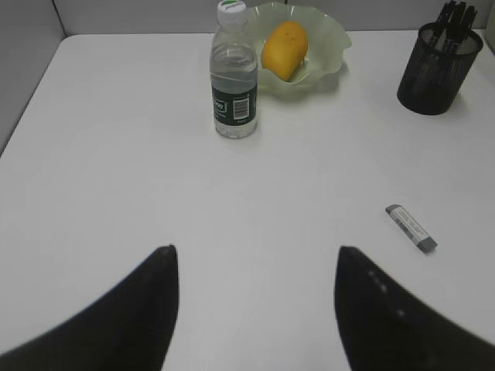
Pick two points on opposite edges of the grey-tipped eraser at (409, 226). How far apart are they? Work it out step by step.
True size ≈ 6.4 cm
Endpoints: (391, 205), (432, 251)
Size in pixels = sqrt((432 - 391)^2 + (251 - 205)^2) = 62 px
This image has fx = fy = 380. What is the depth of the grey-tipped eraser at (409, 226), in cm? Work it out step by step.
Depth = focal length * true size / size in pixels = 380 * 6.4 / 62 = 39.2 cm
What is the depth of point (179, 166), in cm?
48.4
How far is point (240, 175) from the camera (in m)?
0.47
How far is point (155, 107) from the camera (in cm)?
56.0
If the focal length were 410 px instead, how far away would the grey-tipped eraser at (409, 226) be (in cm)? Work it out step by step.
Depth = focal length * true size / size in pixels = 410 * 6.4 / 62 = 42.3 cm
